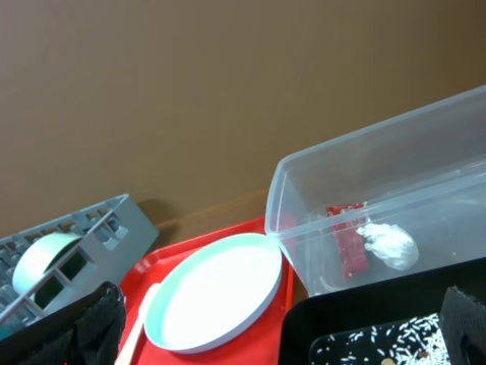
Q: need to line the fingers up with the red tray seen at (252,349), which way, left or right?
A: Left.
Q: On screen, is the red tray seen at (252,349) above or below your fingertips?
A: Below.
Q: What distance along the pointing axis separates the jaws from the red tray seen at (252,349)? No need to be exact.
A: 15 centimeters.
